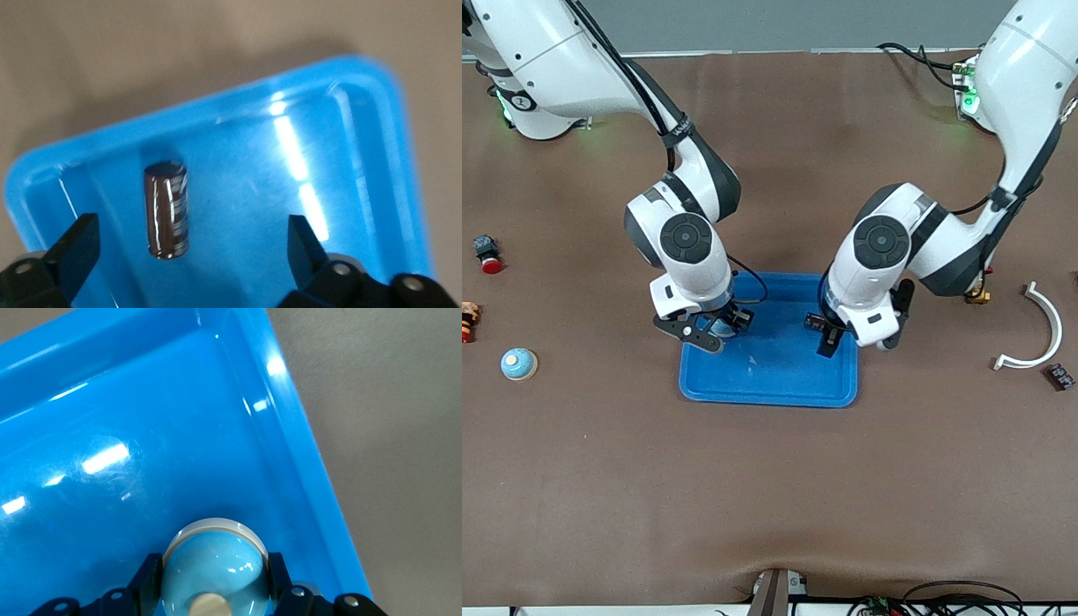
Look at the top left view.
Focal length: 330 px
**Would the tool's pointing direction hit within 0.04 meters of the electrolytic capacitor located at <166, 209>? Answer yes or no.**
Yes

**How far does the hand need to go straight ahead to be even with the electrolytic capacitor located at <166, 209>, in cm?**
Approx. 4.8 centimeters

